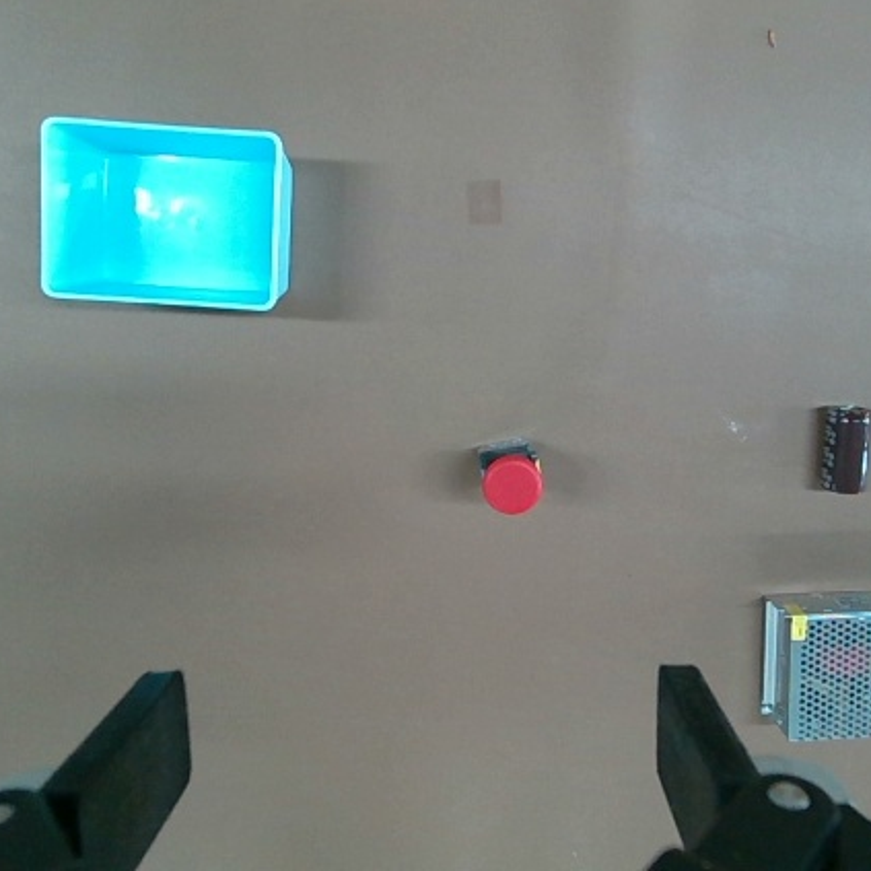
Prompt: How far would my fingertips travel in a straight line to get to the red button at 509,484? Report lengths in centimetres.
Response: 34.9 cm.

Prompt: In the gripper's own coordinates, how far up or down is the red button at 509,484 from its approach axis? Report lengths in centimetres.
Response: 3.2 cm down.

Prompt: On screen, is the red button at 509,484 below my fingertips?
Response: No.

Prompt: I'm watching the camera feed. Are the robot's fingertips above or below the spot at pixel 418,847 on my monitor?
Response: Above.

